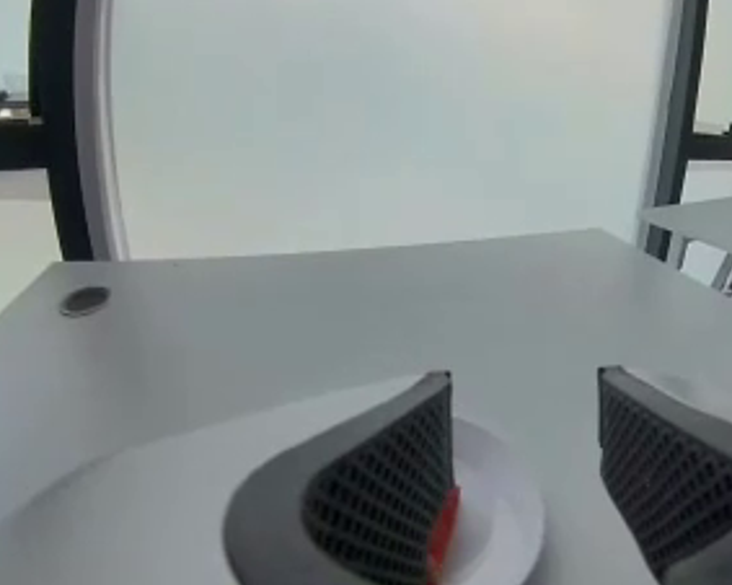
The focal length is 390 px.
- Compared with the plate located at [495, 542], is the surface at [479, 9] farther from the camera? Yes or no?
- yes
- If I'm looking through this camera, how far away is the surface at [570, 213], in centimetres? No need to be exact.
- 109 cm
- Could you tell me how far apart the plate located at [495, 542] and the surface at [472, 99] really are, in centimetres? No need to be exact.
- 92 cm
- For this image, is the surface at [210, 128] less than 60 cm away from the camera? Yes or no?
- no
